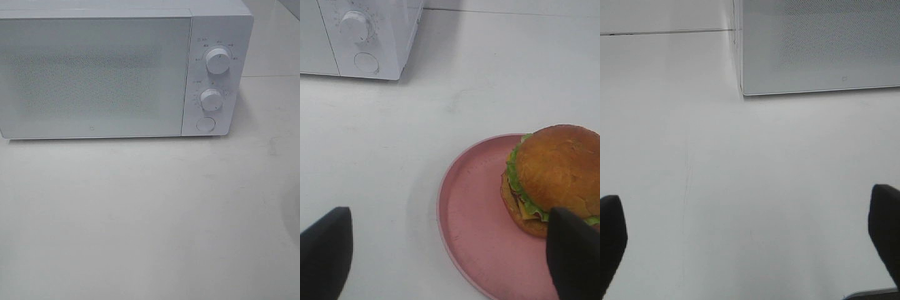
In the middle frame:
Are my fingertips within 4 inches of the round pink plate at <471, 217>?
No
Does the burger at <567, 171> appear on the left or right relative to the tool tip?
right
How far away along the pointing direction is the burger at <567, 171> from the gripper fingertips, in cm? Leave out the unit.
17.6
